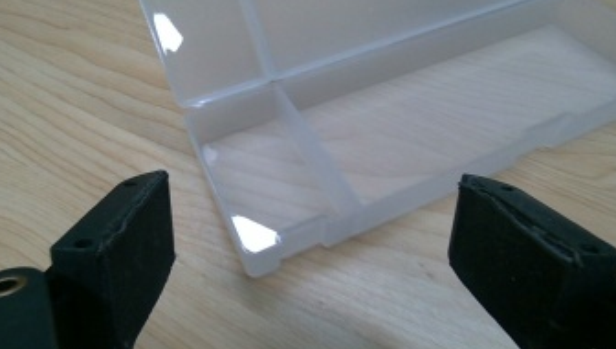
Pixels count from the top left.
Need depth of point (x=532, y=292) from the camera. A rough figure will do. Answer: approx. 8 cm
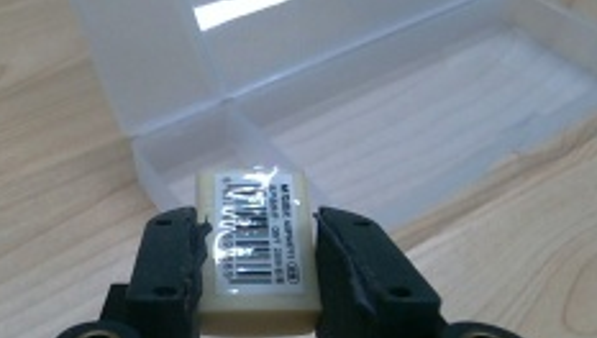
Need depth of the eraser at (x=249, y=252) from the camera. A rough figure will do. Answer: approx. 10 cm
